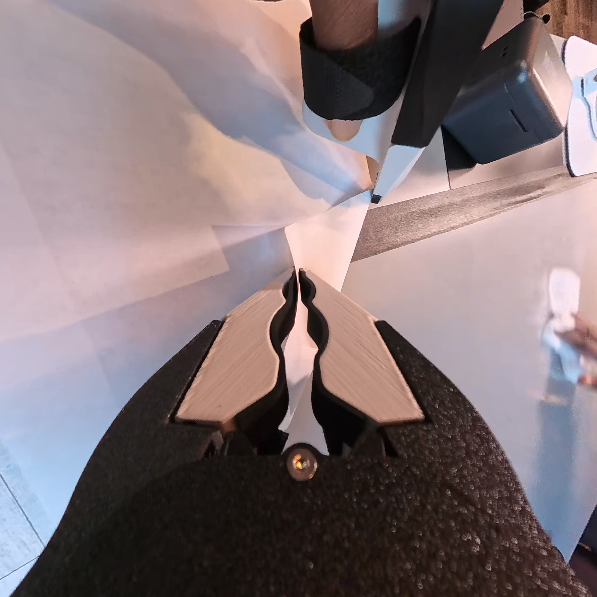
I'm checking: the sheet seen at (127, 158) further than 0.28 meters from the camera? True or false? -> false
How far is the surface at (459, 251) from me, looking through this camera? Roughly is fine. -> 23 centimeters
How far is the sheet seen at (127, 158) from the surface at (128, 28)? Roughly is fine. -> 5 centimeters
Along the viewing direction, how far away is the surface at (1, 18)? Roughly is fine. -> 9 centimeters
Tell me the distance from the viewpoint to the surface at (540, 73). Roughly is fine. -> 16 centimeters
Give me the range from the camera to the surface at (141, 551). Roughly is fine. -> 4 centimeters
